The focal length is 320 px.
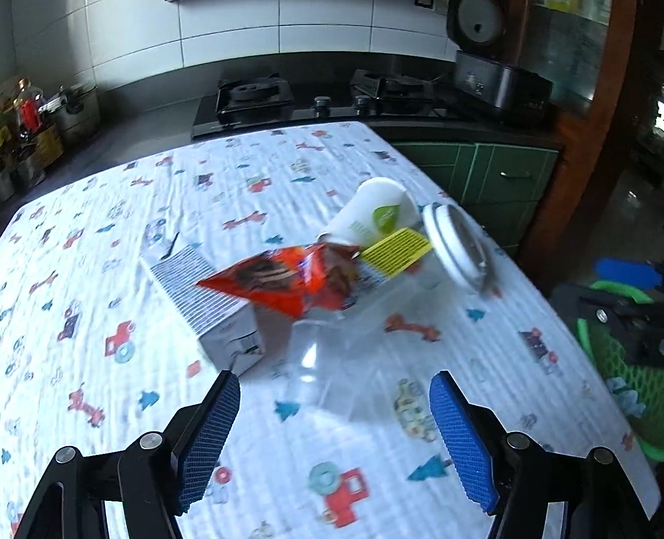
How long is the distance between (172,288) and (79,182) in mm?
520

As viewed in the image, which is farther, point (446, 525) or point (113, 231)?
point (113, 231)

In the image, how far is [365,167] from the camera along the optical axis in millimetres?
464

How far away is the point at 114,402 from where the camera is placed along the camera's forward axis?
19.6 cm

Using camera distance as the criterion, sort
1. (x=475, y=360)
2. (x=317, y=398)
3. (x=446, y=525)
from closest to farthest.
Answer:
(x=446, y=525) → (x=317, y=398) → (x=475, y=360)

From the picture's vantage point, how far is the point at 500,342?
0.812ft

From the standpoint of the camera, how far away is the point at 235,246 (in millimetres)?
328

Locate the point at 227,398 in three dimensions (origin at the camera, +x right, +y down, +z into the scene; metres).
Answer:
(-0.036, 0.043, 0.100)

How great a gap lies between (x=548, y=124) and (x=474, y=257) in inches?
40.65

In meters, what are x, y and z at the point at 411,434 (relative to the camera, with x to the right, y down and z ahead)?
(0.054, 0.111, 0.193)

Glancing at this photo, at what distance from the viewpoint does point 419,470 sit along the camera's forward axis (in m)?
0.174

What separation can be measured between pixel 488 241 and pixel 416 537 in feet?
1.033

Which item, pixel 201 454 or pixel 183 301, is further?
pixel 183 301

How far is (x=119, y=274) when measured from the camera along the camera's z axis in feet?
0.970

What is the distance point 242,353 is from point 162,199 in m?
0.303

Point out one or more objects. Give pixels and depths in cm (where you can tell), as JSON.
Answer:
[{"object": "red crinkled snack wrapper", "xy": [279, 279], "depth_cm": 19.5}, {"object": "grey striped carton", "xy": [212, 295]}, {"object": "clear plastic cup", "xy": [332, 367]}]

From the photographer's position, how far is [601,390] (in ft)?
0.670

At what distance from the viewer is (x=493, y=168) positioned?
82.5 centimetres
